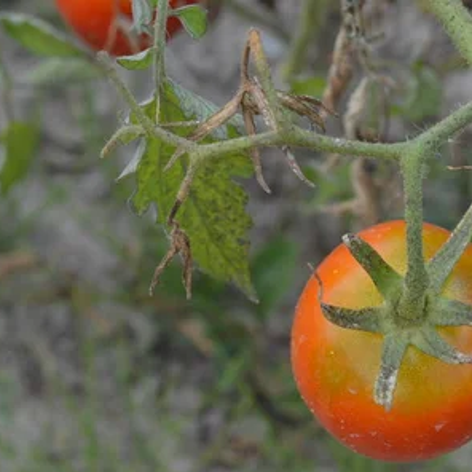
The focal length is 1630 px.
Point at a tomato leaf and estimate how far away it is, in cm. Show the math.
Location: (203, 203)
Endpoints: (142, 106), (255, 297)
Span in the image = sqrt((255 - 142)^2 + (297 - 106)^2) = 222 px
True span: about 6.2 cm
Depth = focal length * true span / span in the image = 1630 * 6.2 / 222 = 45.5 cm
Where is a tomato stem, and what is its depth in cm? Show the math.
Location: (413, 241)
Endpoints: (413, 152), (413, 322)
Span in the image = 322 - 152 = 170 px
True span: about 4.2 cm
Depth = focal length * true span / span in the image = 1630 * 4.2 / 170 = 40.3 cm
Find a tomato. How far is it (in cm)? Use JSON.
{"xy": [423, 377], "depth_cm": 41.9}
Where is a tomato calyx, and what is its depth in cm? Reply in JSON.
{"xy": [413, 313], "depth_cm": 41.4}
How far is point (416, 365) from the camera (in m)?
0.420
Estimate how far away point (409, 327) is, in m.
0.416
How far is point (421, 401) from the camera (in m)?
0.419
